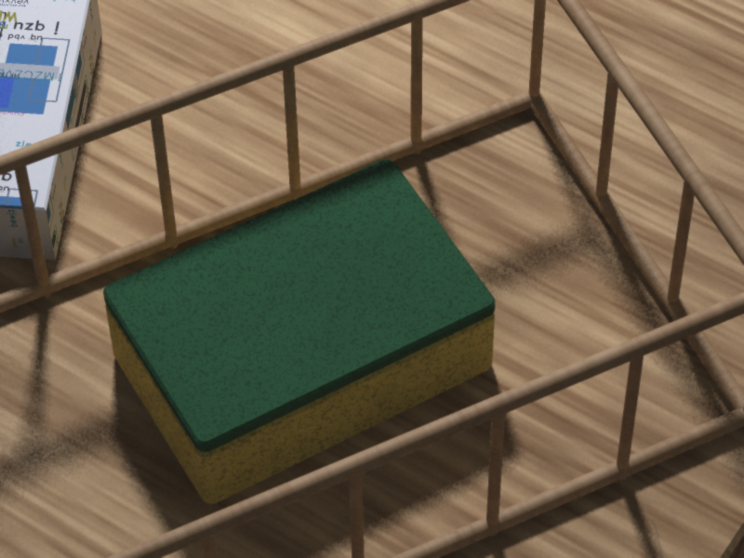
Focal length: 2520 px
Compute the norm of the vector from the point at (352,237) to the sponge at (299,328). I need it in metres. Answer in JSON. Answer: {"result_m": 0.040}
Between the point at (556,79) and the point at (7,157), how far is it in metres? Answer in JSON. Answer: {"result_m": 0.223}
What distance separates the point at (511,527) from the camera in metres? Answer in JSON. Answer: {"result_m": 0.819}
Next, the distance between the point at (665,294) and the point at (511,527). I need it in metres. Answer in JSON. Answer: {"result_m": 0.104}
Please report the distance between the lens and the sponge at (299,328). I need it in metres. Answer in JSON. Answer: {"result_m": 0.818}
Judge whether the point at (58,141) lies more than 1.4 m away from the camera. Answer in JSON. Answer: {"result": false}
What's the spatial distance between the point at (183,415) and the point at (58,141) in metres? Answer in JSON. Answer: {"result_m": 0.098}
